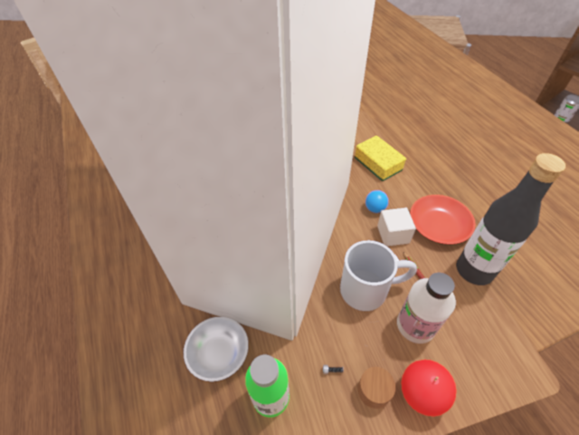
[request] How far is the mug at (371, 269) away from the bottle at (268, 386)? In centimetres, please.
[reply] 26.6 centimetres
[request] Is the bottle at (268, 386) nearer the camera than the bowl at (442, 219), or is it the reverse?
[reply] the bottle
[request] Check if the mug at (371, 269) is closer to camera than the spot at pixel (272, 5).
[reply] no
[request] what is distance of the ball at (376, 201) to the camera
In centimetres, please.
[reply] 64.8 centimetres
[request] Checking: how far is the spot at pixel (242, 314) from my camera right now? In centimetres, please.
[reply] 52.3 centimetres
[request] Report the depth value at the spot at pixel (143, 276). In centimetres, please.
[reply] 60.5 centimetres
[request] Looking at this photo, what's the depth of the spot at pixel (192, 84)? In centimetres, please.
[reply] 24.0 centimetres
[request] Tell me how far it is between the bowl at (442, 219) and the ball at (376, 201). In centimetres, please.
[reply] 12.4 centimetres
